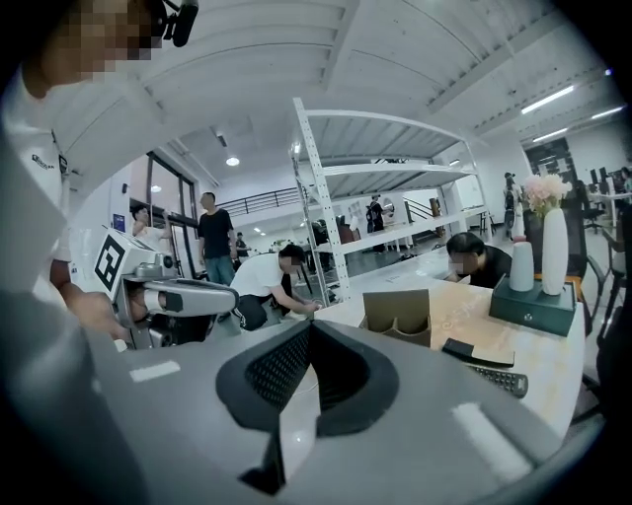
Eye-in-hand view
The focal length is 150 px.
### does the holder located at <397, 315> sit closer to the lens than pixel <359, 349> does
No.

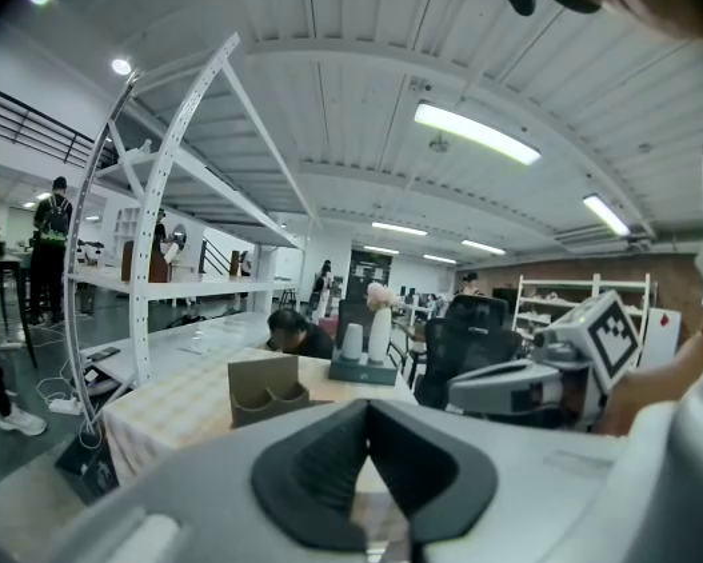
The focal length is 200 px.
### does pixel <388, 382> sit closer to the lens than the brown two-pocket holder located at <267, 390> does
No.

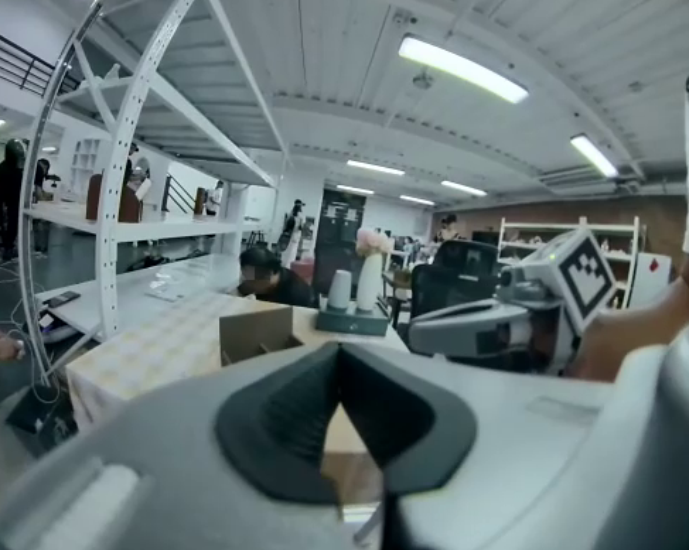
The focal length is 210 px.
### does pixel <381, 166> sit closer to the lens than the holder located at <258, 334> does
No.

